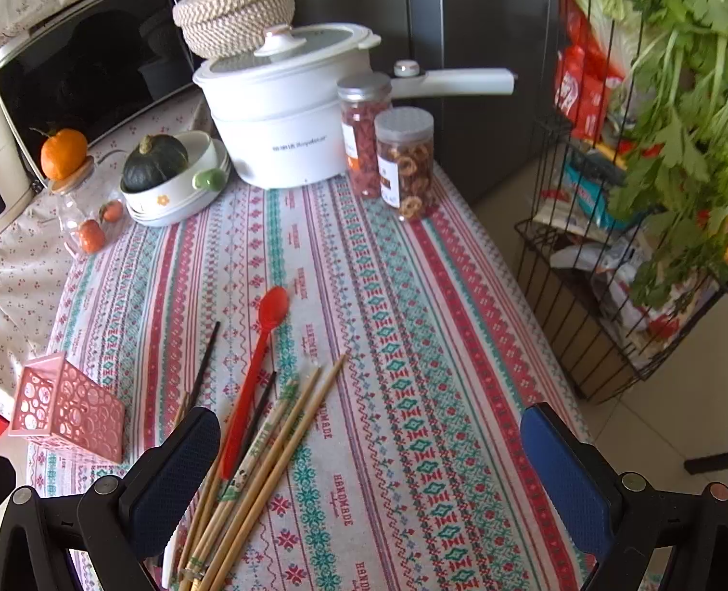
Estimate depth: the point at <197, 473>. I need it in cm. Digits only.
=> 8.9
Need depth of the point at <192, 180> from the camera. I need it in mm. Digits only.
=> 416
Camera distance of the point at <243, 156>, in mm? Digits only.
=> 423
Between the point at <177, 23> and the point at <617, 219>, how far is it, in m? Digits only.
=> 0.561
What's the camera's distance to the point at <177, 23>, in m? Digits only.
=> 0.333
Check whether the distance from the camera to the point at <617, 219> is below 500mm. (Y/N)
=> Y
